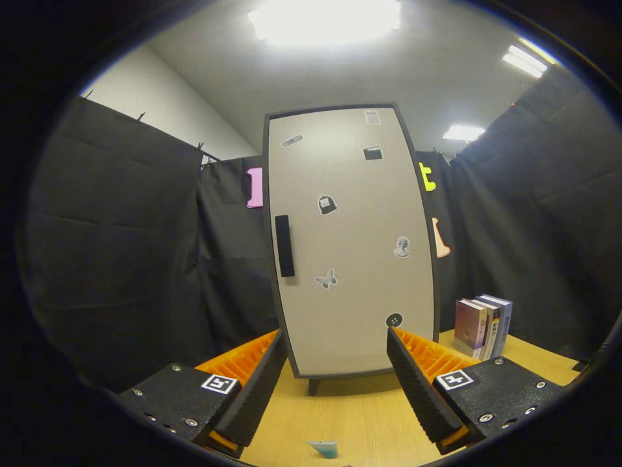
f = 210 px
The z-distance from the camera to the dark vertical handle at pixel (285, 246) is 16 inches.
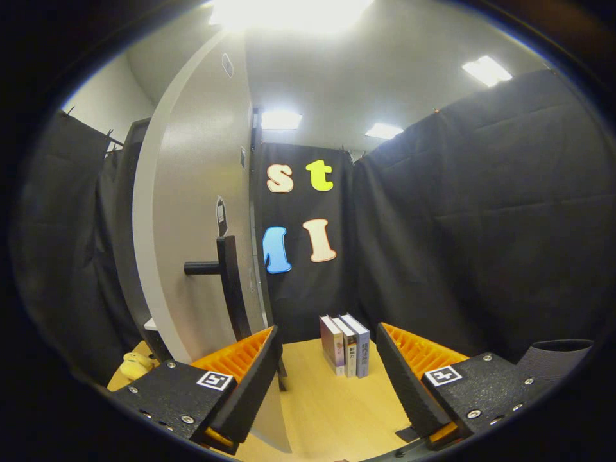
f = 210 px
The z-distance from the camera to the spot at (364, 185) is 45 inches.
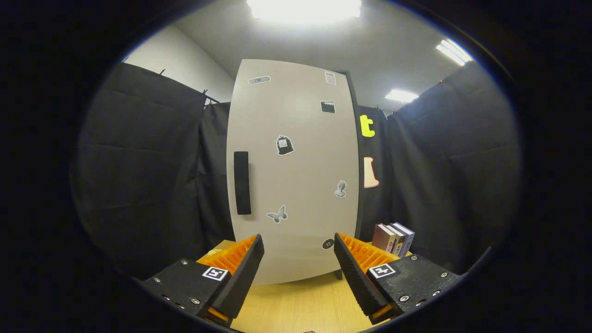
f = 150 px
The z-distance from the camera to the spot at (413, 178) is 32 inches.
